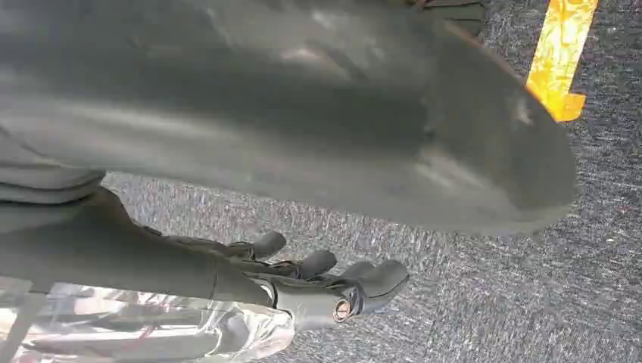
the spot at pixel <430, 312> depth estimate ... 64.7 centimetres
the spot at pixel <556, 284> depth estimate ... 54.8 centimetres
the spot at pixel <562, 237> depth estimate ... 53.8 centimetres
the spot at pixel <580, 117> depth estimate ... 51.6 centimetres
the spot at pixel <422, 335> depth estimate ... 65.7 centimetres
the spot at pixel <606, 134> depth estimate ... 50.2 centimetres
